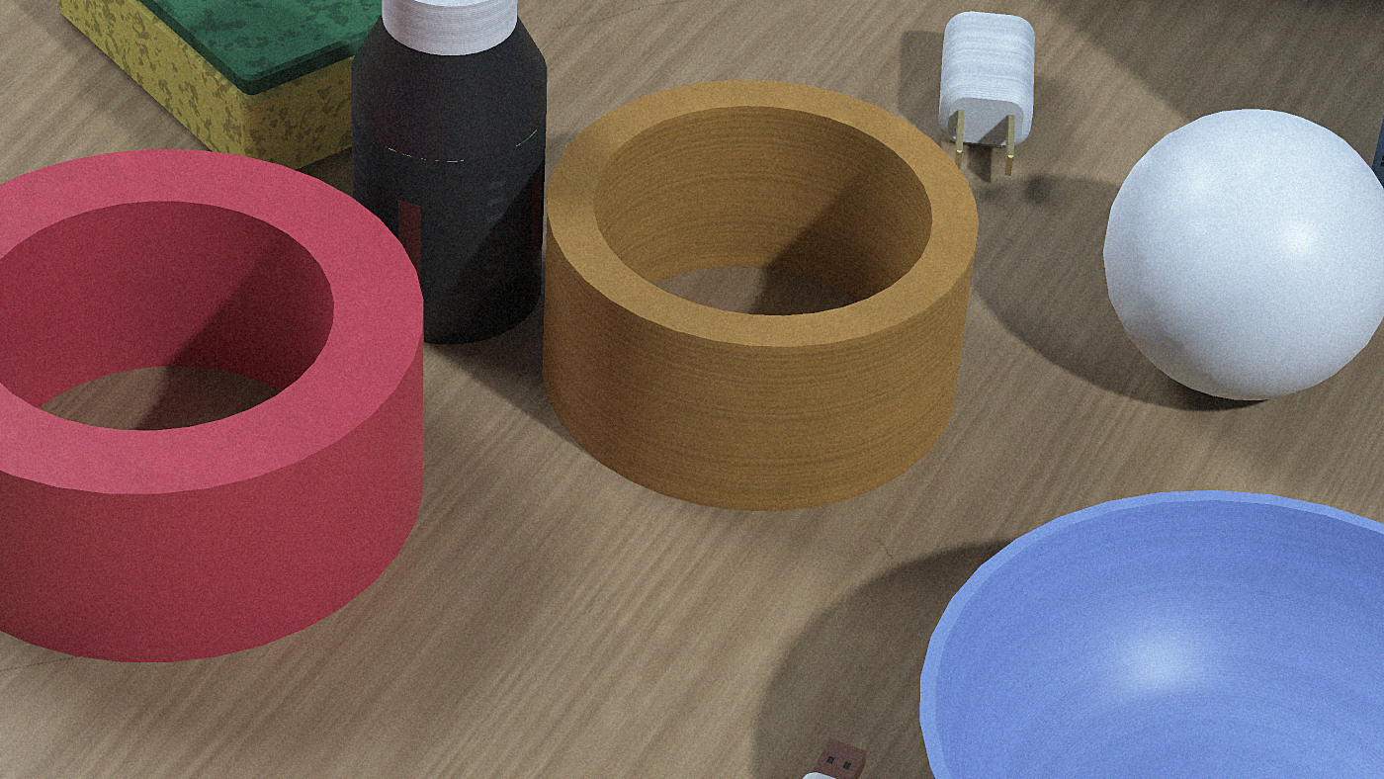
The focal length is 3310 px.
> Camera-to-point x=1057, y=735 range?
approximately 67.6 centimeters
> From the camera, how far is point x=315, y=422?
approximately 67.7 centimeters
> The charger at x=987, y=82 and the ball at x=1249, y=254: distance?
approximately 12.4 centimeters
> From where this photo was taken, how far away is point x=1370, y=657?
approximately 68.5 centimeters
